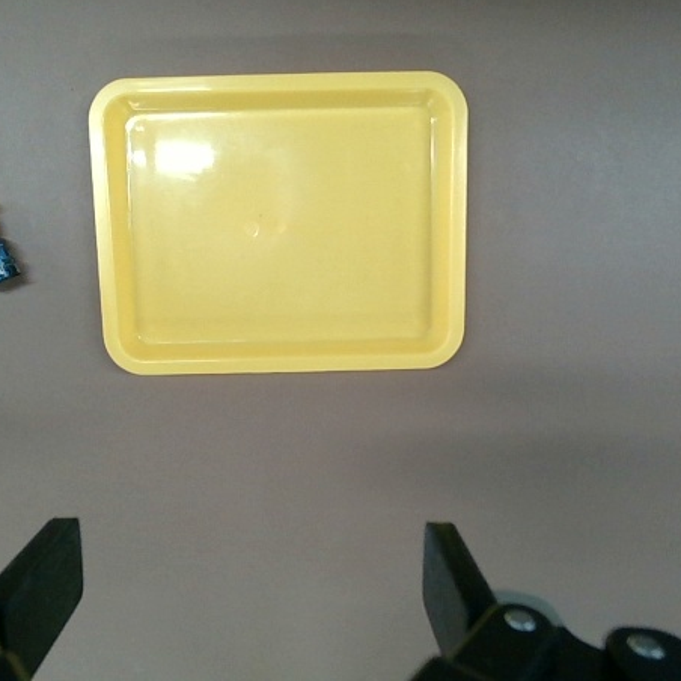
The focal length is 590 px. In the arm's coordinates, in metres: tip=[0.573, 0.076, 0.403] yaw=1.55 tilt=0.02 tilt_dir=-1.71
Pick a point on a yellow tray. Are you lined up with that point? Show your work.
Yellow tray: at (279, 350)
Where the gripper would land: (289, 335)
Error right in the picture ~ -0.009 m
Error up in the picture ~ -0.013 m
Picture right, in the arm's axes = (cos(yaw), sin(yaw)) = (cos(1.55), sin(1.55)) = (0.021, 1.000)
Picture up, in the arm's axes = (-sin(yaw), cos(yaw)) = (-1.000, 0.021)
Move = error right * picture right + error up * picture up = -0.009 * (0.021, 1.000) + (-0.013) * (-1.000, 0.021) = (0.013, -0.009) m
Goal = tip + move = (0.573, 0.076) + (0.013, -0.009) = (0.586, 0.067) m
Distance to move = sqrt(0.013**2 + (-0.009)**2) = 0.016 m
Lined up (within 0.02 m)? 0.016 < 0.02, so yes
